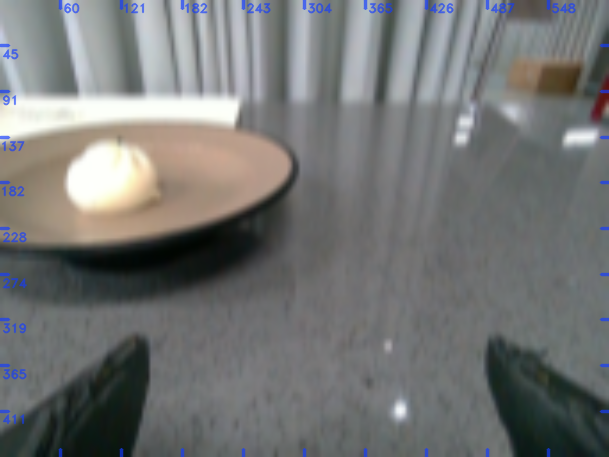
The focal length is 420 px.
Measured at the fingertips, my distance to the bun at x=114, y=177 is one hundred ninety-four millimetres.
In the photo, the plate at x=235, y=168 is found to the left of the gripper.
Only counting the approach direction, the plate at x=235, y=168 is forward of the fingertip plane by two hundred thirty millimetres.
